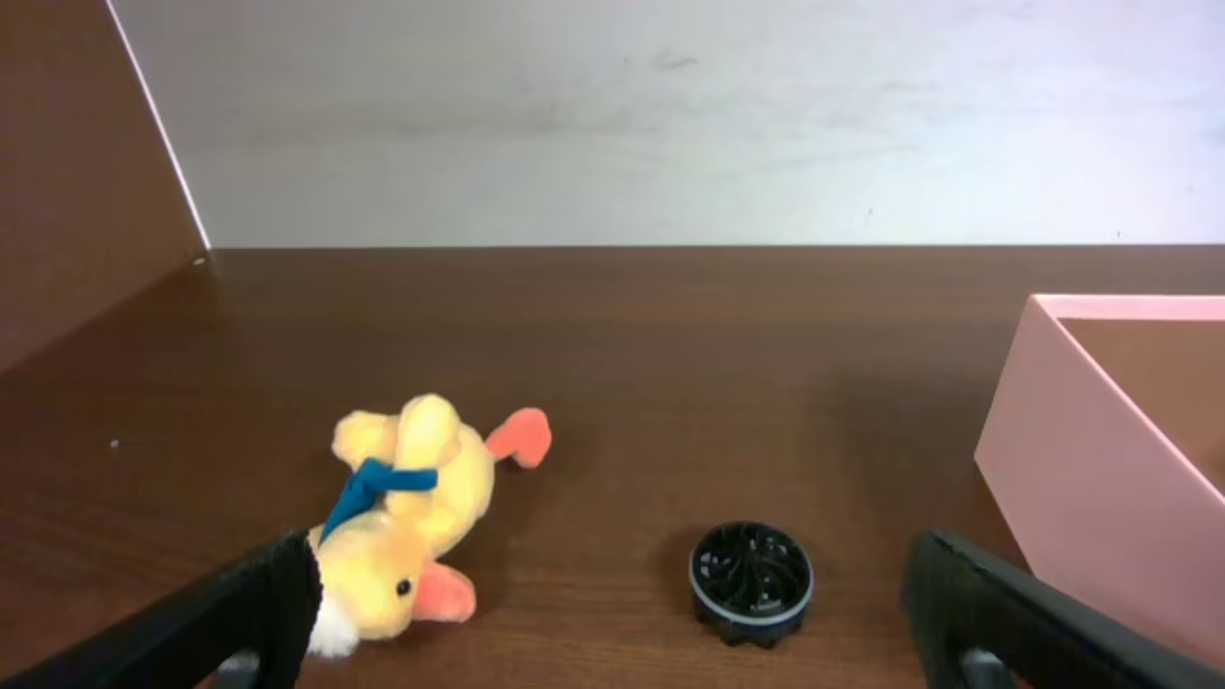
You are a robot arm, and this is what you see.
Distance between the yellow plush duck @ (400, 517) and the black ridged disc @ (753, 578) please
A. 29.5 cm
B. 15.3 cm
B.
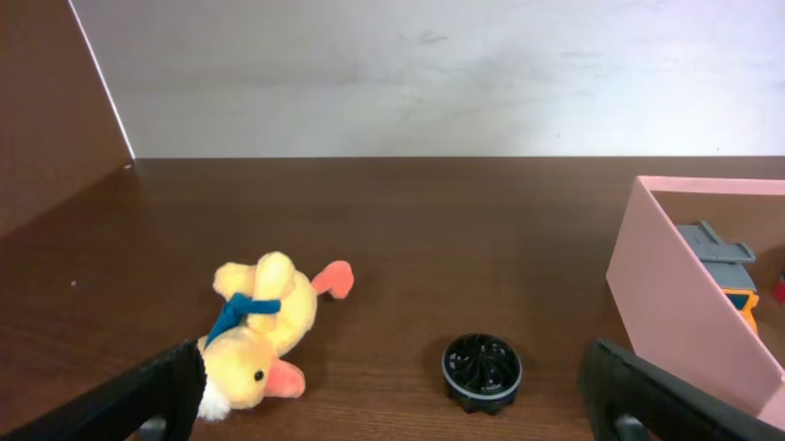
Distance between the black disc @ (481, 370) and the plush duck @ (264, 331) please
A. 14.7 cm
B. 9.5 cm
A.
